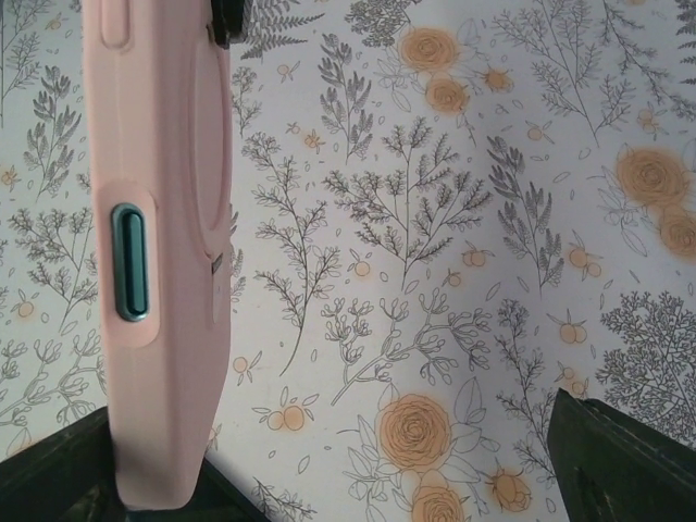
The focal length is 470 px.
The point at <357, 117> closer than 15 cm to the lens? Write 1 for yes and 0 for no.
0
Camera distance of the point at <197, 88>, in centimetres? Answer in a sentence.
The depth of the point at <197, 88> is 8.3 cm.
Estimate how far from the lens the point at <663, 398> is. (Unit: centimetres) Answer in a sentence.
The camera is separated from the point at <663, 398> by 25.3 cm.
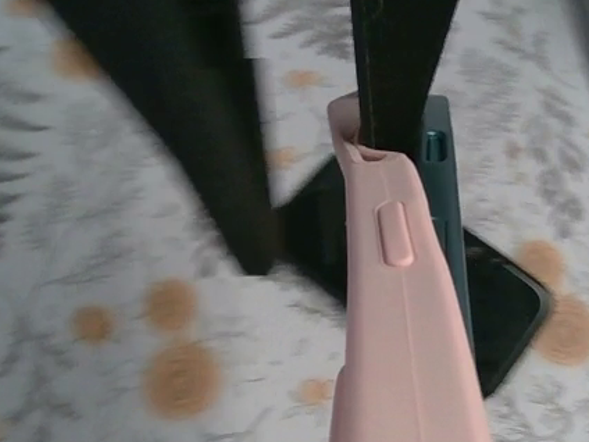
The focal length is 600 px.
The point at <532, 316> closer than 20 cm to the lens? Write 1 for yes and 0 for no.
0
Camera distance of the point at <577, 175>, in centimetres? Answer in a sentence.
The depth of the point at <577, 175> is 34.6 cm.
Estimate how far from the lens the point at <313, 163> is. (Unit: centimetres) Answer in a sentence.
The camera is separated from the point at <313, 163> by 36.0 cm.
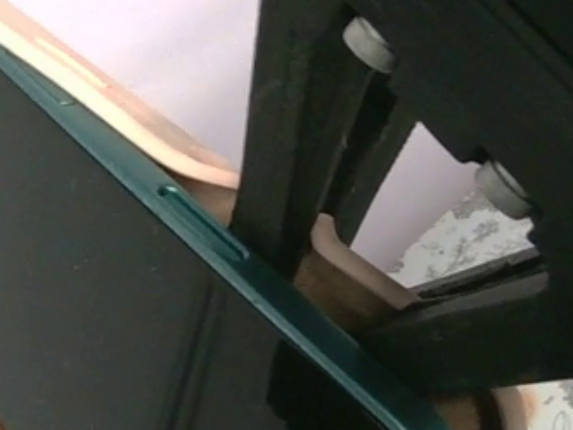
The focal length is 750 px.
The point at <224, 58> closer than 20 cm to the lens? Write 1 for yes and 0 for no.
0
Camera distance of the point at <270, 39>, in centimetres? Answer in a sentence.
The depth of the point at <270, 39> is 9.0 cm.
Estimate how far from the lens the point at <471, 35> is. (Unit: centimetres) Answer in a sentence.
The camera is separated from the point at <471, 35> by 6.7 cm.
